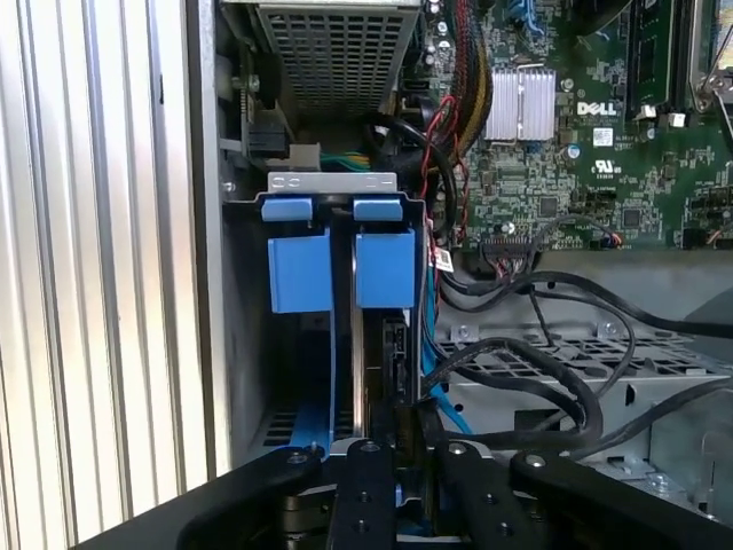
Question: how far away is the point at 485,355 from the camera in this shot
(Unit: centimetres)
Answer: 25.8 cm or so.

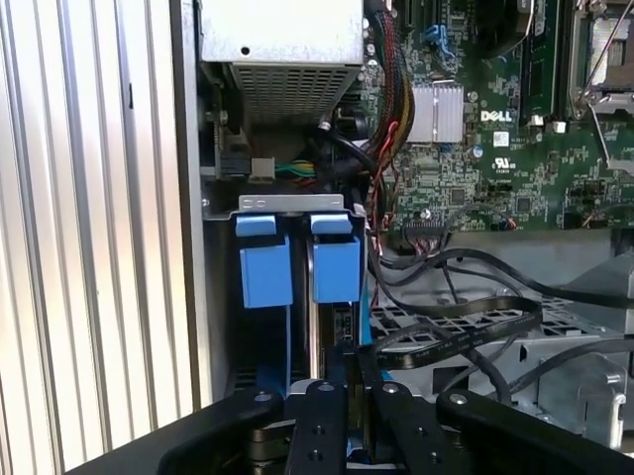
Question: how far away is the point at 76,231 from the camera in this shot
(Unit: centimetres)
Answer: 29.6 cm or so.

